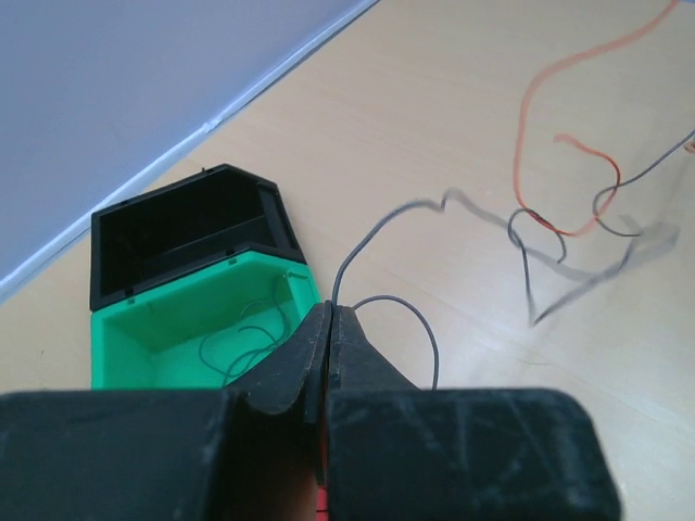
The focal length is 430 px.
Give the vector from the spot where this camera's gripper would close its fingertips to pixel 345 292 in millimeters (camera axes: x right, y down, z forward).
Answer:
(1, 9, 261)

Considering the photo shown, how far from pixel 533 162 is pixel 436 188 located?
11.3 cm

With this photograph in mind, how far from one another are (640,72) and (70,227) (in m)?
0.738

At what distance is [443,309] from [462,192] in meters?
0.145

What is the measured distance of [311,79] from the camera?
24.58 inches

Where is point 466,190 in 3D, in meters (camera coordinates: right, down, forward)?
(0.126, -0.083, 0.460)

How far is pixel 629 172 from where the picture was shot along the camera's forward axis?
441mm

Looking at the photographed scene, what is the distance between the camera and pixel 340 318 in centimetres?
12.8

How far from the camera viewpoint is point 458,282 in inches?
15.71

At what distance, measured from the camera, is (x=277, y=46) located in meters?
0.649

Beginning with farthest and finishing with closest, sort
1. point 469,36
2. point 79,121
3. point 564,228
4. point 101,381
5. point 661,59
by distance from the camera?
1. point 469,36
2. point 661,59
3. point 79,121
4. point 564,228
5. point 101,381

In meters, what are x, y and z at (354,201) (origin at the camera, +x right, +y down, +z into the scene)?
(0.004, -0.073, 0.475)

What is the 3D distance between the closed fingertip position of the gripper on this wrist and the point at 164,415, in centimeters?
11.7

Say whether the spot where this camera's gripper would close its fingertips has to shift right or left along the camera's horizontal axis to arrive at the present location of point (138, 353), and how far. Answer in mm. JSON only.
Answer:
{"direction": "left", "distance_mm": 181}

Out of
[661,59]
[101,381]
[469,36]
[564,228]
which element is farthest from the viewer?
[469,36]

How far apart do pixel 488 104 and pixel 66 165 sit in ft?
1.688

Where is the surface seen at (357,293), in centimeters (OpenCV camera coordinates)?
(0.7, 2.6, 40.8)

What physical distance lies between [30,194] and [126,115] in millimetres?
142

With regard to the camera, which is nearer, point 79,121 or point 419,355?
point 419,355

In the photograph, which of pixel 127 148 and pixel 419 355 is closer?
pixel 419 355

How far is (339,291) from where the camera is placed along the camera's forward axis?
0.413 m

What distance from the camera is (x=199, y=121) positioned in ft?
1.980

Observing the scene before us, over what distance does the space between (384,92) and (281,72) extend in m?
0.181

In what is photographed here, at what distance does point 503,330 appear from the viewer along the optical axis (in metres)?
0.367

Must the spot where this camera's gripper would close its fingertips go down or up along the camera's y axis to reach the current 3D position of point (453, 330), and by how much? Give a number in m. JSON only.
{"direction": "down", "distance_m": 0.040}

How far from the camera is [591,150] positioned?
465mm
